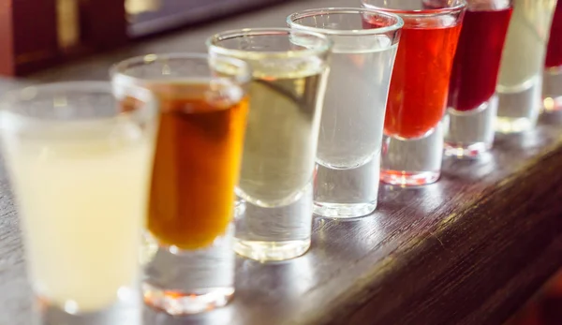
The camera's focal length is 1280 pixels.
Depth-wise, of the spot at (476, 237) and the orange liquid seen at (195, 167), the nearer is the orange liquid seen at (195, 167).
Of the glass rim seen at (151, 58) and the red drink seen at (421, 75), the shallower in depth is the glass rim.
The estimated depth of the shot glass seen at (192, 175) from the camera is 43.7 cm.
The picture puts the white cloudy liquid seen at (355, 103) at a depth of 50.8 cm.
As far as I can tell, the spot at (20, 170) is 40.4 cm from the camera.
